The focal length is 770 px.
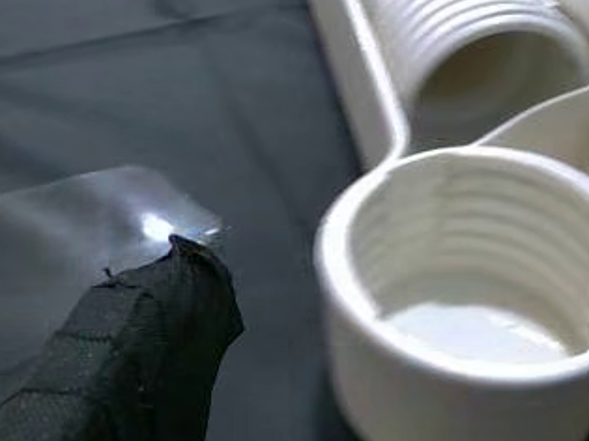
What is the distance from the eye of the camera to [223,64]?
0.767 ft

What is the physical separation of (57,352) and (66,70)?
0.172 m

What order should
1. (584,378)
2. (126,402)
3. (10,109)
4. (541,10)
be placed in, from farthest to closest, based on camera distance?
1. (10,109)
2. (541,10)
3. (584,378)
4. (126,402)

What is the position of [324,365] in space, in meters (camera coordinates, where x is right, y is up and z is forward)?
(0.006, -0.028, 0.149)

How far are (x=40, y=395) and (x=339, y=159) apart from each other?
0.135m

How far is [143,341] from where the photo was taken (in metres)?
0.079

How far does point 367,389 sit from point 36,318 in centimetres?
7.4

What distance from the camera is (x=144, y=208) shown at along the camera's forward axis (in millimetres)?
187

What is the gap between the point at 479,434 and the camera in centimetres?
12.2

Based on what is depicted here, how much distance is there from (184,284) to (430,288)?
0.265ft

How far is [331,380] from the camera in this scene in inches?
5.71

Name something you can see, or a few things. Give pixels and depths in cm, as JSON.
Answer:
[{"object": "empty threaded corner socket", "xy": [483, 309], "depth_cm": 15.7}]

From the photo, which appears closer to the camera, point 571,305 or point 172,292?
point 172,292

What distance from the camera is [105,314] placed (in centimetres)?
8.2

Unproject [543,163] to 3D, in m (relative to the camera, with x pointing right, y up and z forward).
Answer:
(0.049, 0.011, 0.144)

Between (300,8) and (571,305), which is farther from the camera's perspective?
(300,8)

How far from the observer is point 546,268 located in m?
0.150

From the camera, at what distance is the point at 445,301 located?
15.9 centimetres
